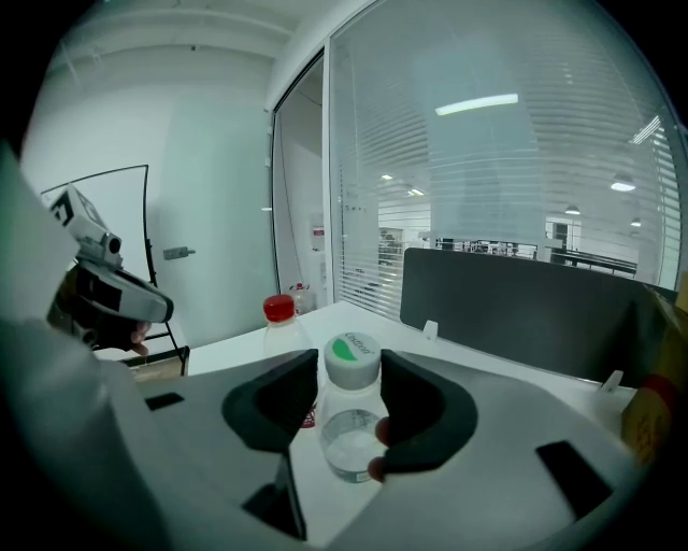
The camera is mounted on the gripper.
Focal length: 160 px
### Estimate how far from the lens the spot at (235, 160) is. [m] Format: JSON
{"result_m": 1.069}

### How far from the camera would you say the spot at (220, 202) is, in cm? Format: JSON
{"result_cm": 105.6}

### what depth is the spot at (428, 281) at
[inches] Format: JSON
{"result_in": 16.1}

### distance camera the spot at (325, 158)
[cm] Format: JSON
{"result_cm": 67.4}

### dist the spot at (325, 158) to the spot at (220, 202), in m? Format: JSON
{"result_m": 0.984}

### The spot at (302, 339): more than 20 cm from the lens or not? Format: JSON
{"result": false}

